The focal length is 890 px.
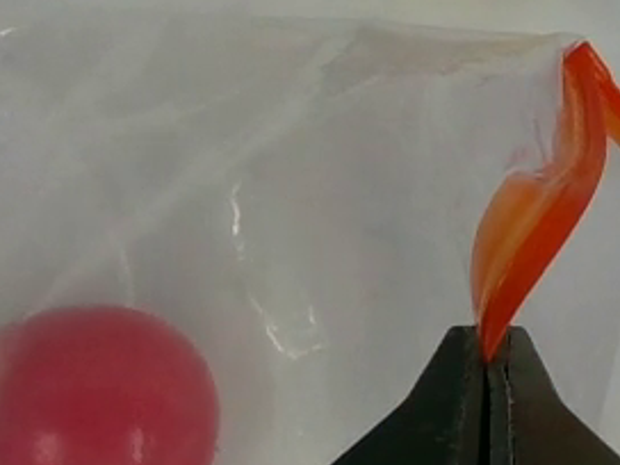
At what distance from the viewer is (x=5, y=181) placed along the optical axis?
0.336m

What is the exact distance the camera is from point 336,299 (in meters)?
0.374

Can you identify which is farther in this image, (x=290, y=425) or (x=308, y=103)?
(x=308, y=103)

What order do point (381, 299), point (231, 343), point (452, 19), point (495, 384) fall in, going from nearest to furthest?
point (495, 384) → point (231, 343) → point (381, 299) → point (452, 19)

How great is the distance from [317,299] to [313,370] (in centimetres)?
2.9

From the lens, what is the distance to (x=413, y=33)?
1.350 feet

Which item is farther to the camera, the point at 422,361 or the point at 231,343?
the point at 422,361

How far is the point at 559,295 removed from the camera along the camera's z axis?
16.58 inches

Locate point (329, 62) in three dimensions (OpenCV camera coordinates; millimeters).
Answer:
(9, -74, 393)

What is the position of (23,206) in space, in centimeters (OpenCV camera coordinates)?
(-9.9, -0.9, 33.7)

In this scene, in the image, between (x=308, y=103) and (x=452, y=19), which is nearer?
(x=308, y=103)

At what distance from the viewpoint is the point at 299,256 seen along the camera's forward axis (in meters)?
0.372

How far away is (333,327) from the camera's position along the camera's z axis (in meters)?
0.372

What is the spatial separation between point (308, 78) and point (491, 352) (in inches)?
10.85

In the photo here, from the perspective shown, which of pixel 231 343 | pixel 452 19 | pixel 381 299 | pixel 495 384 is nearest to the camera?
pixel 495 384

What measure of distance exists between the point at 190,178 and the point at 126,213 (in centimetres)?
2.8

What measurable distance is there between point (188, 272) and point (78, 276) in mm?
39

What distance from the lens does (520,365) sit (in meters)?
0.119

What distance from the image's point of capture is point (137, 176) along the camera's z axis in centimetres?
35.4

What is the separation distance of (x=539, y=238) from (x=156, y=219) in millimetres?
240

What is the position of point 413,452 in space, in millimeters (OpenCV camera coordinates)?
(11, 23, 91)

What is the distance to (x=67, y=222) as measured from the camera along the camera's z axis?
1.122 feet

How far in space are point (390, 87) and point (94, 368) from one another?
0.608 ft
